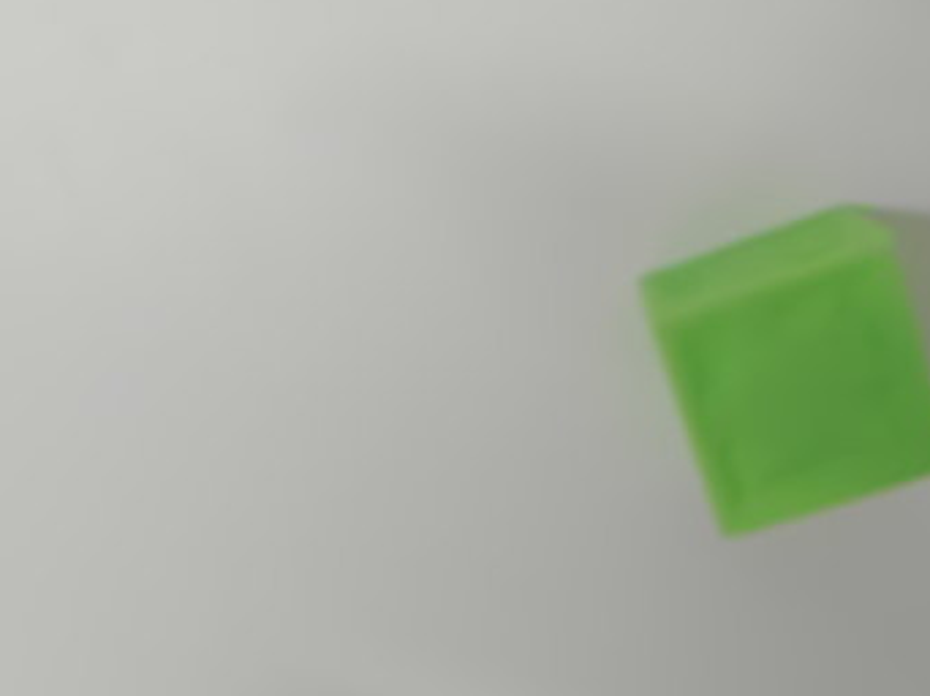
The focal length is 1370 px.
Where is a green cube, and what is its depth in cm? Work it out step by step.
Position in the image: (789, 335)
Edge pixels: (681, 407), (916, 330)
Size in pixels = sqrt((916 - 681)**2 + (407 - 330)**2) = 247 px
Real size ~ 5.4 cm
Depth = focal length * real size / size in pixels = 1370 * 5.4 / 247 = 30.0 cm
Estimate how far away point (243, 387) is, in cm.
35.9
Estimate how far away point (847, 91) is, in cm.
33.7
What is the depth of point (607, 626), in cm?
37.7
